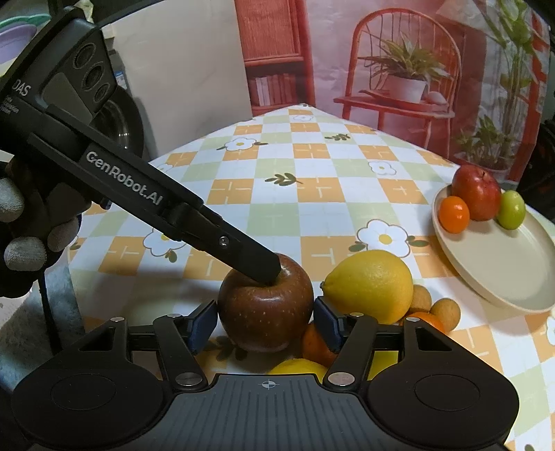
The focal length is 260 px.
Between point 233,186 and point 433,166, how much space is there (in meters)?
0.309

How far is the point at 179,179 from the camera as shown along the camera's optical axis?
36.0cm

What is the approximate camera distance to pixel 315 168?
34.4 centimetres

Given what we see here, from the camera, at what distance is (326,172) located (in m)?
0.334

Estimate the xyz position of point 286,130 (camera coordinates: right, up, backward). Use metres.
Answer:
(0.039, 0.211, -0.455)

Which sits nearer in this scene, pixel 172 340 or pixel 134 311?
pixel 172 340

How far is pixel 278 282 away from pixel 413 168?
0.316m

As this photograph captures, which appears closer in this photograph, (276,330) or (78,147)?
(78,147)

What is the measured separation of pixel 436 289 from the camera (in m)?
0.190

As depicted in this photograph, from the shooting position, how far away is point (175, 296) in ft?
0.711

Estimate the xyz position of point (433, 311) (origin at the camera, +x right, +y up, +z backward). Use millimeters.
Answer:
(123, -50, -156)

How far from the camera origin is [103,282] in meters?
0.234

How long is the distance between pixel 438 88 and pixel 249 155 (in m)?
0.753

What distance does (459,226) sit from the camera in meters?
0.211

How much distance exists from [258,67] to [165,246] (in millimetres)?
692

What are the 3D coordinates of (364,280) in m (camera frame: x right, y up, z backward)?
(0.061, -0.023, -0.150)

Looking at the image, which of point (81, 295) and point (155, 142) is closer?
point (81, 295)

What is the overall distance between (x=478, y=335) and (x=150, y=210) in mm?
243

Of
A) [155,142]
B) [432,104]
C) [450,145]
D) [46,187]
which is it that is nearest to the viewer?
[46,187]

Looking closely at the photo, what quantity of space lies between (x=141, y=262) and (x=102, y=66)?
0.194 m

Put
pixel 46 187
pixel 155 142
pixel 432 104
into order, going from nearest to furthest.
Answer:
pixel 46 187 → pixel 432 104 → pixel 155 142

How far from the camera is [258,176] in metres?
0.341

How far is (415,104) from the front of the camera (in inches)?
26.65
